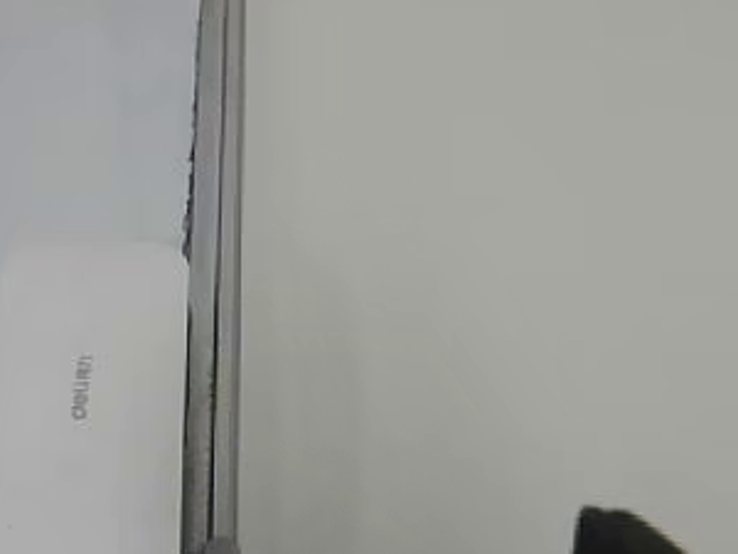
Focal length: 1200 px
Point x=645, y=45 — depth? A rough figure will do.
roughly 527mm

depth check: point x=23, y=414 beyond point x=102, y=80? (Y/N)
N

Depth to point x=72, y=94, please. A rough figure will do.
roughly 476mm

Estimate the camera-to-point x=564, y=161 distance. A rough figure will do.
roughly 479mm

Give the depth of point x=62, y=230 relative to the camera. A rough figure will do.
roughly 430mm

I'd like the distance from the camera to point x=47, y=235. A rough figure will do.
roughly 428mm

